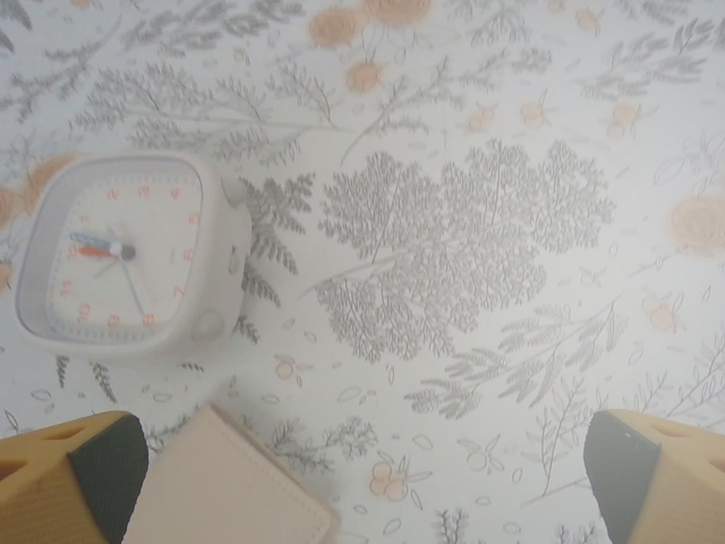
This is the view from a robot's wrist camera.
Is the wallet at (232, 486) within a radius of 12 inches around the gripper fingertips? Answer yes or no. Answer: Yes
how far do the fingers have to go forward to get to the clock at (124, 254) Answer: Around 4.2 inches
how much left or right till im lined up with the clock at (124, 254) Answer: Left by 4.1 inches
